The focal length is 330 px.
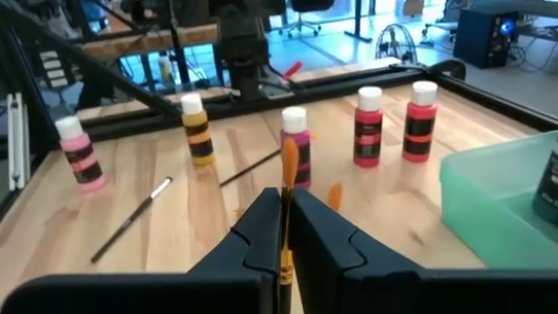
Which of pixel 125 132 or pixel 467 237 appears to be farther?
pixel 125 132

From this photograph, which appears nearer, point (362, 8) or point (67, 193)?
point (67, 193)

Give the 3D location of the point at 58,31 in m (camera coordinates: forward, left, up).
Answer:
(1.522, 1.067, 0.606)

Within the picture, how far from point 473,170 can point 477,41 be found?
3316 mm

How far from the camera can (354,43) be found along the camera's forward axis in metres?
4.169

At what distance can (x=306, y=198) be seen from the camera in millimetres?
96

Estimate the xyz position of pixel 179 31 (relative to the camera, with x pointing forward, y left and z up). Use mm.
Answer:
(1420, 435, 550)

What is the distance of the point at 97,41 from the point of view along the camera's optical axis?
1.426m

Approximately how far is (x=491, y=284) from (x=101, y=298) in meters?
0.040

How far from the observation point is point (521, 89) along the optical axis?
2.642m

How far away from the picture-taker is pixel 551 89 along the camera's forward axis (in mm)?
2598

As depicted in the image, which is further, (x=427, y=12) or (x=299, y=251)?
(x=427, y=12)

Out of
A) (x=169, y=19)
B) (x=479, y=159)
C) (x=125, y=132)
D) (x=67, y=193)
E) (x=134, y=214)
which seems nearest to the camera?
(x=169, y=19)

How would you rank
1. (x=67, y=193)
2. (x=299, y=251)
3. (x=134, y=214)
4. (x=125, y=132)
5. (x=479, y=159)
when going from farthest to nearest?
1. (x=125, y=132)
2. (x=67, y=193)
3. (x=134, y=214)
4. (x=479, y=159)
5. (x=299, y=251)

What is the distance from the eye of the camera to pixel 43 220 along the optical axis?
0.389m

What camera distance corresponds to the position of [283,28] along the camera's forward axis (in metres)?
5.040

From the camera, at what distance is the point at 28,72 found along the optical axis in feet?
1.588

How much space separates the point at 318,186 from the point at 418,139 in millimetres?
139

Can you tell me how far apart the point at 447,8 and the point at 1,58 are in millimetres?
4542

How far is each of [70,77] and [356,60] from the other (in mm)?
2865

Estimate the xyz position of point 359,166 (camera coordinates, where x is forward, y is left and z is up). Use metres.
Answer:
(0.443, -0.105, -0.012)

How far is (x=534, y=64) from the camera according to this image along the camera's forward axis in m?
2.988

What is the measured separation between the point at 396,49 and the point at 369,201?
2383 mm
